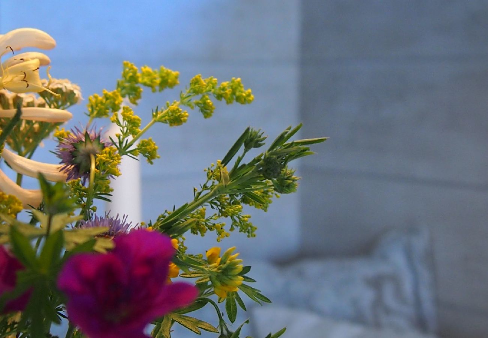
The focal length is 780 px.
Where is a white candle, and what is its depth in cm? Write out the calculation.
Pixel: (126, 187)
Opposite edges: (116, 124), (133, 225)
Size in pixels = √((133 - 116)² + (225 - 124)²) = 102 px
Actual size ≈ 5.7 cm
Depth = focal length · actual size / size in pixels = 780 · 5.7 / 102 = 43.6 cm
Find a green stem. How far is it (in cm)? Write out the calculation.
Pixel: (90, 186)
Opposite edges: (87, 219), (92, 154)
Size in pixels = √((92 - 87)² + (219 - 154)²) = 65 px
Actual size ≈ 2.4 cm
Depth = focal length · actual size / size in pixels = 780 · 2.4 / 65 = 28.8 cm
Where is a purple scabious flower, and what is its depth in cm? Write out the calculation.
Pixel: (79, 152)
Opposite edges: (67, 178), (94, 128)
Size in pixels = √((94 - 67)² + (178 - 128)²) = 57 px
Actual size ≈ 2.3 cm
Depth = focal length · actual size / size in pixels = 780 · 2.3 / 57 = 31.5 cm
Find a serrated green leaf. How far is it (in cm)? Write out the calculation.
Pixel: (193, 323)
Opposite edges: (168, 315), (218, 331)
Size in pixels = √((218 - 168)² + (331 - 315)²) = 52 px
Actual size ≈ 1.9 cm
Depth = focal length · actual size / size in pixels = 780 · 1.9 / 52 = 28.5 cm
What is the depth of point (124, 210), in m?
0.431
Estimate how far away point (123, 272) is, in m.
0.217
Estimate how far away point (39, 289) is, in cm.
22.8
